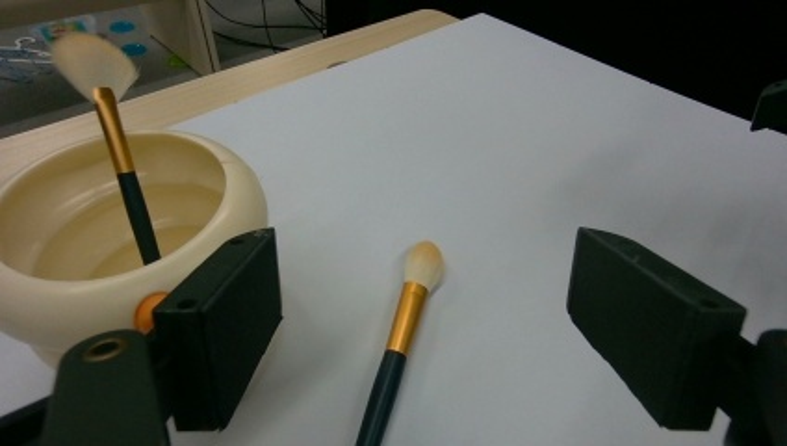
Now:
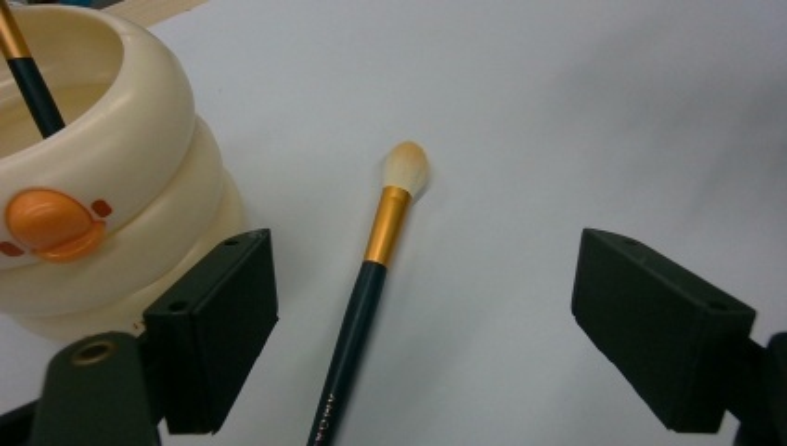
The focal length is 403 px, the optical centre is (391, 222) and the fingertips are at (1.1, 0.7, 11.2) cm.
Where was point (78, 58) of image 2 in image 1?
[161, 165]
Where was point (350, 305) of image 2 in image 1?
[373, 392]
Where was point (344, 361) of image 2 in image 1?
[369, 439]
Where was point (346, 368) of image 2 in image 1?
[371, 443]
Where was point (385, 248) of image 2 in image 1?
[405, 338]
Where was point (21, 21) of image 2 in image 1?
[130, 141]
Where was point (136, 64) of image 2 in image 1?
[231, 189]
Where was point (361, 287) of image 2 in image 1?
[383, 375]
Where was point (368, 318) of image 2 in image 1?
[389, 405]
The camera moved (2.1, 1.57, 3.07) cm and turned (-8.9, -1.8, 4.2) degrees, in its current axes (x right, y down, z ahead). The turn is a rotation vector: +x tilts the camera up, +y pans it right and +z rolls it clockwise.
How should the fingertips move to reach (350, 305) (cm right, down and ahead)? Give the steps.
Same point in image 1: (373, 392)
Lens distortion: small
Without the rotation = (373, 392) rotated by (8.9, 1.8, -4.2) degrees = (396, 323)
Disparity in x = 396 - 350 = 46 px
Pixels from centre = 396 - 391 = 5 px
Depth = (focal length · move right - pixels from centre · move ahead) / disparity = (403 · 2.1 - 5 · 3.07) / 46 = (846.3 - 15.35) / 46 = 830.95 / 46 = 18.1 cm
Right of the camera = (x - centre x) · depth / focal length = (350 - 391) · 18.1 / 403 = -1.8 cm
Down from the camera = (y - centre y) · depth / focal length = (305 - 222) · 18.1 / 403 = 3.7 cm
From the fingertips = (right, down, depth) - fingertips = (-1.8, 3.7, 18.1) - (1.1, 0.7, 11.2) = (-2.9, 3.0, 6.9) cm
Between the fingers? no
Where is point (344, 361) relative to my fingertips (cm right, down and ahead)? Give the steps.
Same point in image 1: (369, 439)
Lens distortion: small
Without the rotation = (369, 439) rotated by (8.9, 1.8, -4.2) degrees = (395, 364)
Disparity in x = 395 - 344 = 51 px
Pixels from centre = 395 - 391 = 4 px
Depth = (focal length · move right - pixels from centre · move ahead) / disparity = (403 · 2.1 - 4 · 3.07) / 51 = (846.3 - 12.28) / 51 = 834.02 / 51 = 16.4 cm
Right of the camera = (x - centre x) · depth / focal length = (344 - 391) · 16.4 / 403 = -1.9 cm
Down from the camera = (y - centre y) · depth / focal length = (361 - 222) · 16.4 / 403 = 5.7 cm
From the fingertips = (right, down, depth) - fingertips = (-1.9, 5.7, 16.4) - (1.1, 0.7, 11.2) = (-3.0, 5.0, 5.2) cm
Between the fingers? no
